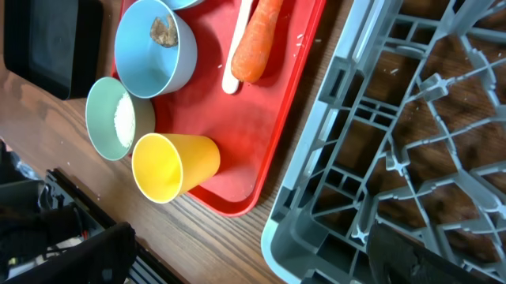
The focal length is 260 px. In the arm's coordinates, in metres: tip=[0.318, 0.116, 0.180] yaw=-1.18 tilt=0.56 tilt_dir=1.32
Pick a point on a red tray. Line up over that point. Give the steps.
Red tray: at (238, 134)
Spot straight below the gripper: (332, 161)
Offset right in the picture ≈ -0.116 m
Offset up in the picture ≈ 0.021 m
Picture right, in the arm's axes = (cos(yaw), sin(yaw)) = (cos(-1.18), sin(-1.18)) = (0.381, -0.925)
Picture up, in the arm's axes = (-sin(yaw), cos(yaw)) = (0.925, 0.381)
Move = offset right × picture right + offset up × picture up = -0.116 × (0.381, -0.925) + 0.021 × (0.925, 0.381) = (-0.025, 0.115) m
Target = tip + move = (0.318, 0.116) + (-0.025, 0.115) = (0.293, 0.231) m
Distance to move = √((-0.025)² + 0.115²) = 0.118 m
Lined up already (within 0.02 m)? 0.118 ≥ 0.02, so no
